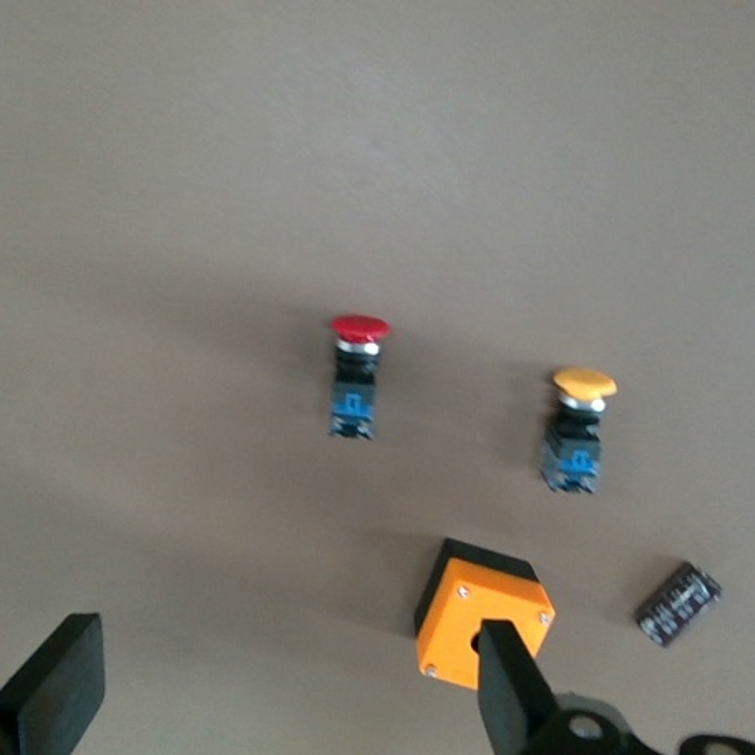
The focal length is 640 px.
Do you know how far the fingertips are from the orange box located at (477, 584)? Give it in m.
0.299 metres

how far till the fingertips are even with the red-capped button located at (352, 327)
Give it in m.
0.263 metres

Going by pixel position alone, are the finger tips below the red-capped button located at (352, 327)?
yes

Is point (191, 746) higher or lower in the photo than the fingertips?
lower

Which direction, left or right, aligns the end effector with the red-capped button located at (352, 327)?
right

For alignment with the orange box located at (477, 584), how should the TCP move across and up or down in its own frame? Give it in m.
0.107 metres right; 0.097 metres down

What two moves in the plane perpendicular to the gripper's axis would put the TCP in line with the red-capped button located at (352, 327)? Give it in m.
0.022 metres right; 0.077 metres up

